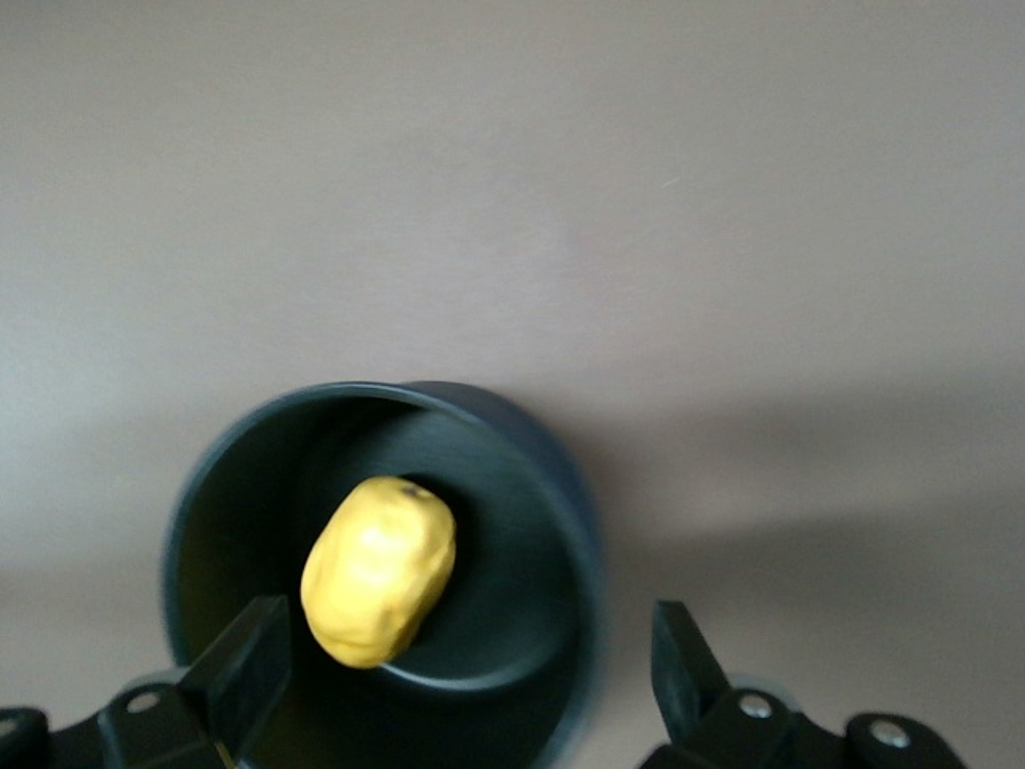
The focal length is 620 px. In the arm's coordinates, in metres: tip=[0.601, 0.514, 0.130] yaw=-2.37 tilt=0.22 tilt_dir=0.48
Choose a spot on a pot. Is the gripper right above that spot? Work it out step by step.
Pot: at (521, 553)
Going straight down, the gripper lands at: (548, 502)
Error right in the image ≈ -0.013 m
Error up in the image ≈ -0.025 m
Image right, in the arm's axes = (cos(yaw), sin(yaw)) = (cos(-2.37), sin(-2.37)) = (-0.717, -0.697)
Image up, in the arm's axes = (-sin(yaw), cos(yaw)) = (0.697, -0.717)
Move = error right * image right + error up * image up = -0.013 * (-0.717, -0.697) + (-0.025) * (0.697, -0.717) = (-0.008, 0.027) m
Target = tip + move = (0.601, 0.514) + (-0.008, 0.027) = (0.593, 0.541) m
Distance to move = sqrt((-0.008)^2 + 0.027^2) = 0.028 m
Lined up (within 0.02 m)? 0.028 >= 0.02, so no
